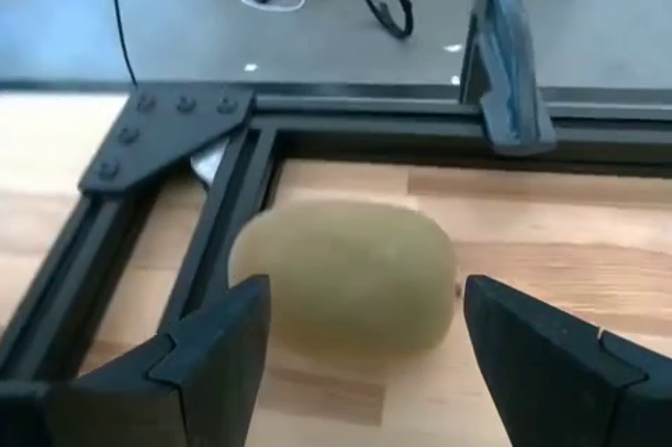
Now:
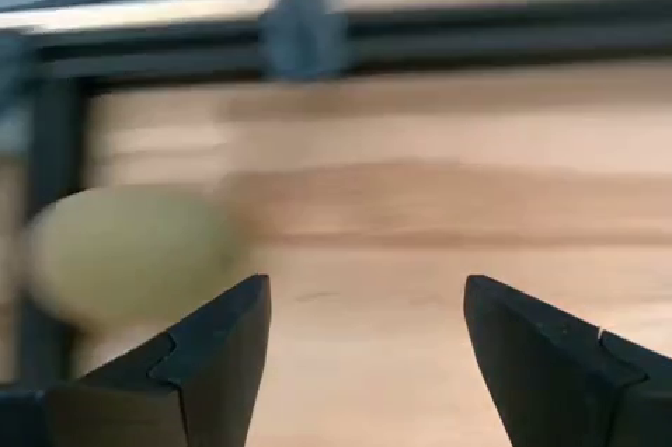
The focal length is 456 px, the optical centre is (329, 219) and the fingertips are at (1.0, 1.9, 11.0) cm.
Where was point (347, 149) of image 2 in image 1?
[533, 229]
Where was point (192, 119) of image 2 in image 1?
[386, 188]
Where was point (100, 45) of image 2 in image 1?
[316, 114]
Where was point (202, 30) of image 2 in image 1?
[418, 109]
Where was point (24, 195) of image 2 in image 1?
[205, 228]
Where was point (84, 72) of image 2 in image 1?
[298, 130]
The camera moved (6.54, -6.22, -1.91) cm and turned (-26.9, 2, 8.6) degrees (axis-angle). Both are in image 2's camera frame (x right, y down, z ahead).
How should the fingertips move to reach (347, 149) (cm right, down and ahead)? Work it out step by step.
Match in image 1: (533, 229)
Lens distortion: small
With the camera's turn undone = (533, 229) rotated by (26.9, -2, -8.6) degrees = (520, -32)
Disparity in y = -32 − 149 = -181 px
Pixels from centre = -32 − 219 = -251 px
Depth = (focal length × move down − pixels from centre × move ahead) ÷ disparity = (456 × (-6.22) − (-251) × (-1.91)) ÷ (-181) = (-2836.32 − 479.41) ÷ (-181) = -3315.73 ÷ (-181) = 18.3 cm
Right of the camera = (x − centre x) × depth ÷ focal length = (347 − 329) × 18.3 ÷ 456 = 0.7 cm
Down from the camera = (y − centre y) × depth ÷ focal length = (149 − 219) × 18.3 ÷ 456 = -2.8 cm
From the fingertips = (right, down, depth) − fingertips = (0.7, -2.8, 18.3) − (1.0, 1.9, 11.0) = (-0.3, -4.7, 7.3) cm
Between the fingers? no
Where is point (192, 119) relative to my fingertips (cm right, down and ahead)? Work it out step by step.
Match in image 1: (386, 188)
Lens distortion: small
With the camera's turn undone = (386, 188) rotated by (26.9, -2, -8.6) degrees = (354, -60)
Disparity in y = -60 − 119 = -179 px
Pixels from centre = -60 − 219 = -279 px
Depth = (focal length × move down − pixels from centre × move ahead) ÷ disparity = (456 × (-6.22) − (-279) × (-1.91)) ÷ (-179) = (-2836.32 − 532.89) ÷ (-179) = -3369.21 ÷ (-179) = 18.8 cm
Right of the camera = (x − centre x) × depth ÷ focal length = (192 − 329) × 18.8 ÷ 456 = -5.6 cm
Down from the camera = (y − centre y) × depth ÷ focal length = (119 − 219) × 18.8 ÷ 456 = -4.1 cm
From the fingertips = (right, down, depth) − fingertips = (-5.6, -4.1, 18.8) − (1.0, 1.9, 11.0) = (-6.6, -6.0, 7.8) cm
Between the fingers? no
